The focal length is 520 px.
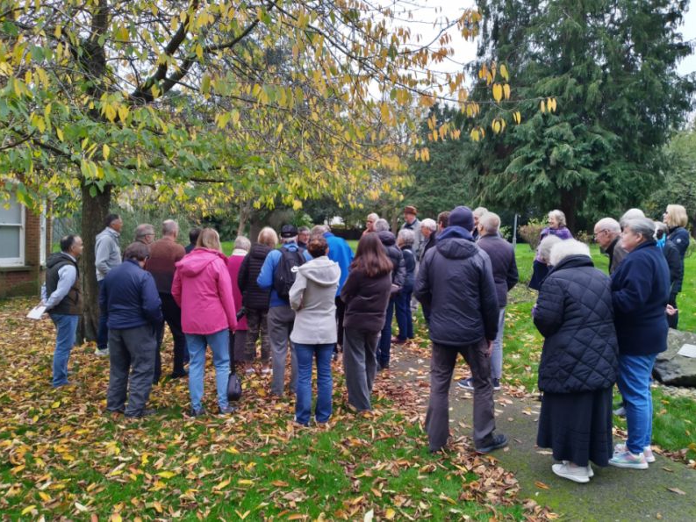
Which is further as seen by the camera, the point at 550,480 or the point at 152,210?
the point at 152,210

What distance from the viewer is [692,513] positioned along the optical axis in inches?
147

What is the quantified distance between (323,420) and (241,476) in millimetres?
1223

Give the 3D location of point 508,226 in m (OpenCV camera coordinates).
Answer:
(10.40, -2.22, 33.49)

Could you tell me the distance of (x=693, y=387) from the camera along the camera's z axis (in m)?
6.40

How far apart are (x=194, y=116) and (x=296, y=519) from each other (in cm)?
735

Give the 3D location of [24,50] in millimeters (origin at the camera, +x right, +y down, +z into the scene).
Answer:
(-2754, -1791, 4401)

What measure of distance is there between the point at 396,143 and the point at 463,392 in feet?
13.6

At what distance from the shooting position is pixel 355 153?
322 inches

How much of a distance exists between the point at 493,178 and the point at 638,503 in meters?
20.1

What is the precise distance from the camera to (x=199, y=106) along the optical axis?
8.60 m

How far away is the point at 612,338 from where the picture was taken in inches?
157

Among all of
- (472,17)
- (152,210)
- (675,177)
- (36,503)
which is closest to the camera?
(36,503)

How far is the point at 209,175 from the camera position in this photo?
842cm

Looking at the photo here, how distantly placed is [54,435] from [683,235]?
8034 millimetres

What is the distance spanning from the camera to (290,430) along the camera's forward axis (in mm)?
5200

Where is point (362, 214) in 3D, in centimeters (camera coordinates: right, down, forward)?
(110, -366, 4066)

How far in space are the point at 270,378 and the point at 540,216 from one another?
25.7 meters

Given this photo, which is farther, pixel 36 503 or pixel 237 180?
pixel 237 180

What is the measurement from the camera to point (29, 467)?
4600 millimetres

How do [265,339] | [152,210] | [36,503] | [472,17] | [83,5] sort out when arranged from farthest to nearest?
[152,210] → [265,339] → [83,5] → [472,17] → [36,503]

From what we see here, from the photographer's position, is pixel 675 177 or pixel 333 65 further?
pixel 675 177

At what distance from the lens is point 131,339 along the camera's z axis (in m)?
5.48
